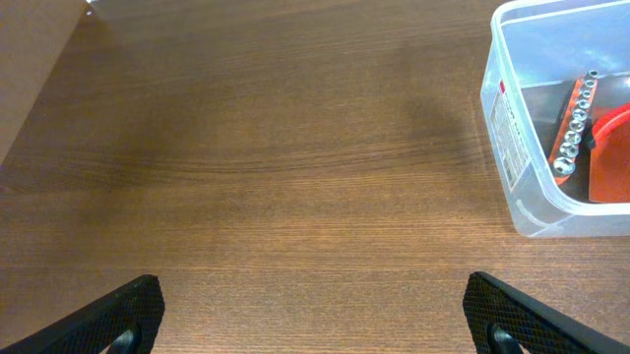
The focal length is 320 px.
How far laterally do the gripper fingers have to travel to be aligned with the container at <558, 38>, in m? Right by 0.214 m
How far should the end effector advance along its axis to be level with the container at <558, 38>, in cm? 23.5 cm
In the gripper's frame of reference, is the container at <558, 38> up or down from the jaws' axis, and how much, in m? Up by 0.060 m
